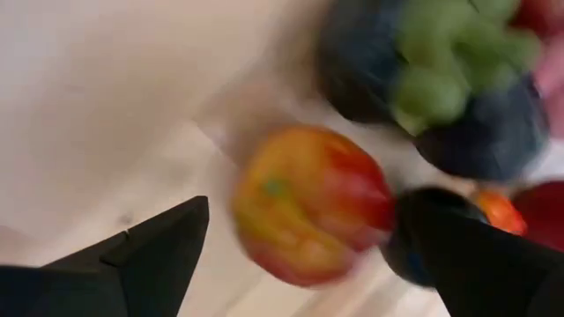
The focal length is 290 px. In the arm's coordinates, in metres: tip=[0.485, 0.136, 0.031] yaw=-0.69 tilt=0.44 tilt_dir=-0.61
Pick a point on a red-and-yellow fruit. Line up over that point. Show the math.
Red-and-yellow fruit: at (307, 207)
Where the gripper would land: (310, 209)
Gap right in the image ≈ -0.004 m
Gap up in the image ≈ 0.005 m
Image right, in the arm's axes = (cos(yaw), sin(yaw)) = (cos(-0.69), sin(-0.69)) = (0.771, -0.637)
Image up, in the arm's axes = (-sin(yaw), cos(yaw)) = (0.637, 0.771)
Move = gap right × image right + gap up × image up = -0.004 × (0.771, -0.637) + 0.005 × (0.637, 0.771) = (0.000, 0.006) m
Goal = tip + move = (0.485, 0.136) + (0.000, 0.006) = (0.485, 0.142) m
Length of the move = √(0.000² + 0.006²) = 0.006 m
Lined up before moving (within 0.02 m)? 0.006 < 0.02, so yes
